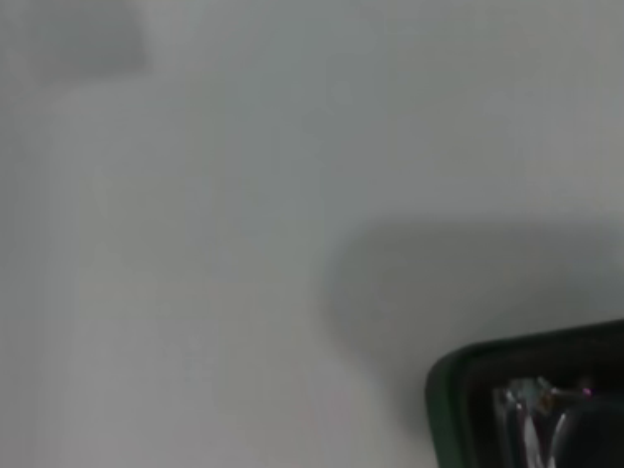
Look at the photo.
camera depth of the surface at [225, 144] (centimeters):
23.0
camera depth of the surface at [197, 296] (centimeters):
22.0
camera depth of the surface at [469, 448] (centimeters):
21.0
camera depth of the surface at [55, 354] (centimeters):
21.0
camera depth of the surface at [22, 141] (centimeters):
21.9
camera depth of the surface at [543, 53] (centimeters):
25.6
